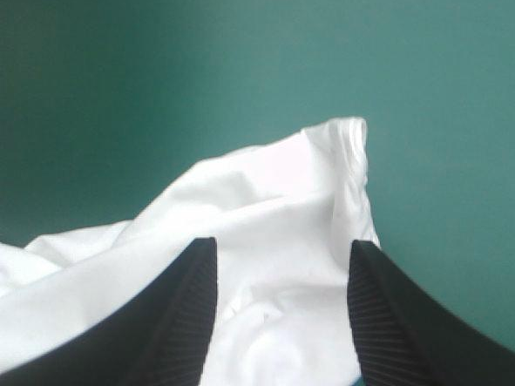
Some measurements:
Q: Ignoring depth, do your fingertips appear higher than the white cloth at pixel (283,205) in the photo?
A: Nope
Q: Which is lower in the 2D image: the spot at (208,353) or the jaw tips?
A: The spot at (208,353)
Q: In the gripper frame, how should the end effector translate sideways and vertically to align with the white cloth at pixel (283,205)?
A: Right: 2 mm; down: 35 mm
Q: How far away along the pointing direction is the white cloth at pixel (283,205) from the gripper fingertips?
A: 109 mm
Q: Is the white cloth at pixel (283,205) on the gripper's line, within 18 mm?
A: Nope
